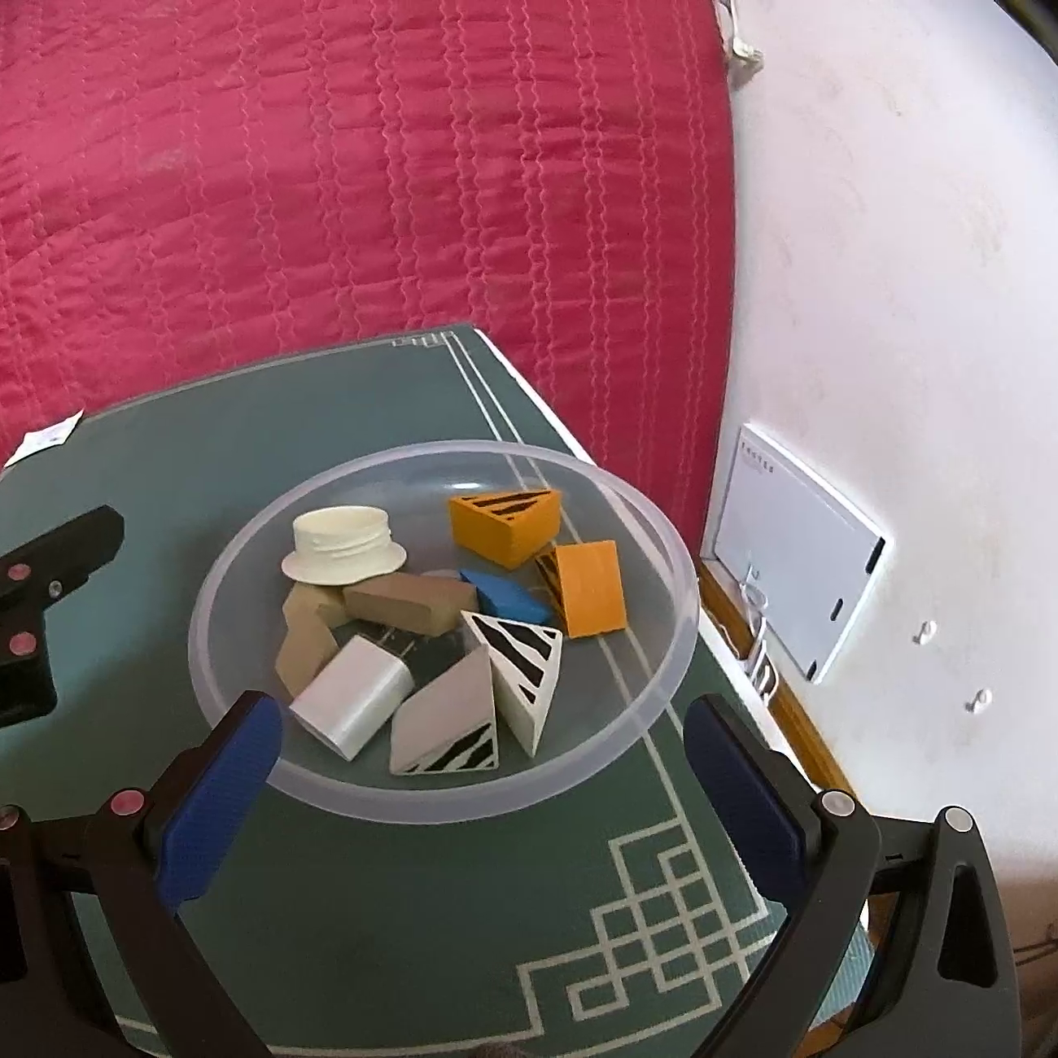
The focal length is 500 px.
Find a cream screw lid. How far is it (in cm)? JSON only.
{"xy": [343, 544], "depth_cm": 22.5}
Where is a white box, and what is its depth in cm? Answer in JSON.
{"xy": [797, 554], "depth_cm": 76.8}
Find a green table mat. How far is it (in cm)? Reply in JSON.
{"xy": [170, 456], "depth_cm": 42.6}
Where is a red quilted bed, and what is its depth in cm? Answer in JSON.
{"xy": [276, 204], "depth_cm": 55.0}
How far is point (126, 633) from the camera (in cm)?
23.9
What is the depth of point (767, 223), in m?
0.619
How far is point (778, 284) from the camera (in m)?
0.656
